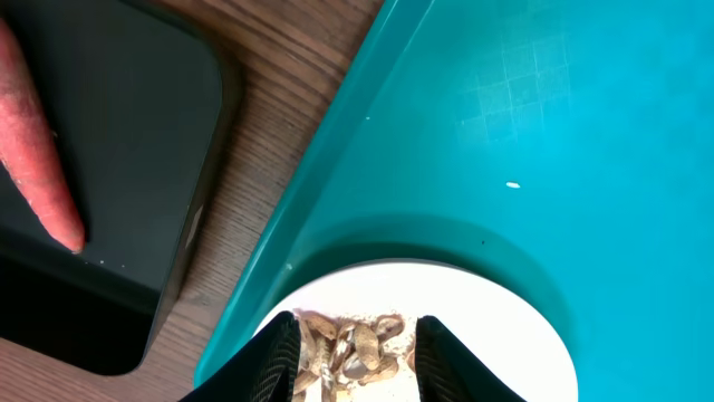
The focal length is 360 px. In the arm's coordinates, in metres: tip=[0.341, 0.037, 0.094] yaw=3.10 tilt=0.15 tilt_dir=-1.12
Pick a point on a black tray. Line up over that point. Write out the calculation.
Black tray: at (123, 168)
Spot straight below the gripper: (370, 208)
Gap right in the picture ≈ -0.132 m
Gap up in the picture ≈ 0.018 m
Picture right, in the arm's axes = (cos(yaw), sin(yaw)) = (cos(3.10), sin(3.10)) = (-0.999, 0.042)
Picture up, in the arm's axes = (-sin(yaw), cos(yaw)) = (-0.042, -0.999)
Move = gap right * picture right + gap up * picture up = -0.132 * (-0.999, 0.042) + 0.018 * (-0.042, -0.999) = (0.131, -0.024) m
New position = tip + move = (0.341, 0.037) + (0.131, -0.024) = (0.472, 0.013) m
Length of the move = sqrt(0.131^2 + (-0.024)^2) = 0.133 m
Lined up before the move (within 0.02 m)? 0.133 >= 0.02, so no
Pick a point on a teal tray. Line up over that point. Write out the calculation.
Teal tray: at (502, 134)
Spot straight below the gripper: (370, 208)
Gap right in the picture ≈ 0.061 m
Gap up in the picture ≈ 0.040 m
Picture right, in the arm's axes = (cos(yaw), sin(yaw)) = (cos(3.10), sin(3.10)) = (-0.999, 0.042)
Picture up, in the arm's axes = (-sin(yaw), cos(yaw)) = (-0.042, -0.999)
Move = gap right * picture right + gap up * picture up = 0.061 * (-0.999, 0.042) + 0.040 * (-0.042, -0.999) = (-0.063, -0.037) m
New position = tip + move = (0.341, 0.037) + (-0.063, -0.037) = (0.278, 0.000) m
Length of the move = sqrt((-0.063)^2 + (-0.037)^2) = 0.073 m
Lined up before the move (within 0.02 m)? 0.073 >= 0.02, so no
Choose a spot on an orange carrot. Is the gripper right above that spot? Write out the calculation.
Orange carrot: at (34, 145)
Spot straight below the gripper: (370, 208)
Gap right in the picture ≈ -0.163 m
Gap up in the picture ≈ 0.031 m
Picture right, in the arm's axes = (cos(yaw), sin(yaw)) = (cos(3.10), sin(3.10)) = (-0.999, 0.042)
Picture up, in the arm's axes = (-sin(yaw), cos(yaw)) = (-0.042, -0.999)
Move = gap right * picture right + gap up * picture up = -0.163 * (-0.999, 0.042) + 0.031 * (-0.042, -0.999) = (0.162, -0.038) m
New position = tip + move = (0.341, 0.037) + (0.162, -0.038) = (0.503, -0.001) m
Length of the move = sqrt(0.162^2 + (-0.038)^2) = 0.166 m
Lined up (within 0.02 m)? 0.166 >= 0.02, so no
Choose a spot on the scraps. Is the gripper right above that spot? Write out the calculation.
Scraps: at (346, 333)
Spot straight below the gripper: (370, 208)
Gap right in the picture ≈ -0.010 m
Gap up in the picture ≈ -0.065 m
Picture right, in the arm's axes = (cos(yaw), sin(yaw)) = (cos(3.10), sin(3.10)) = (-0.999, 0.042)
Picture up, in the arm's axes = (-sin(yaw), cos(yaw)) = (-0.042, -0.999)
Move = gap right * picture right + gap up * picture up = -0.010 * (-0.999, 0.042) + (-0.065) * (-0.042, -0.999) = (0.013, 0.065) m
New position = tip + move = (0.341, 0.037) + (0.013, 0.065) = (0.354, 0.102) m
Length of the move = sqrt(0.013^2 + 0.065^2) = 0.066 m
Lined up (within 0.02 m)? 0.066 >= 0.02, so no
